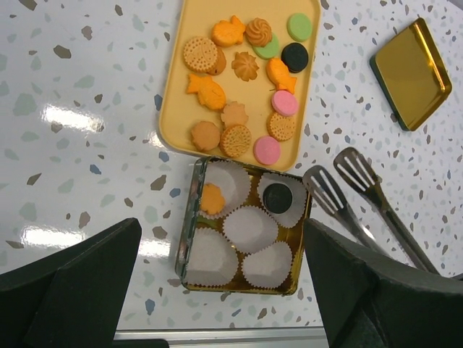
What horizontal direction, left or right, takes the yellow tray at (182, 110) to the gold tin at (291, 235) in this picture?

Right.

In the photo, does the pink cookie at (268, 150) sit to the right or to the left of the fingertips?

Right.

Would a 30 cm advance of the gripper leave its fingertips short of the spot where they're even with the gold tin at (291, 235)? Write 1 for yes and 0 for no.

0

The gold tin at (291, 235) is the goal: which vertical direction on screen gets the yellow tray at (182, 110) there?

Down.

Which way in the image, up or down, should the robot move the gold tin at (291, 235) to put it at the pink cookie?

Up.

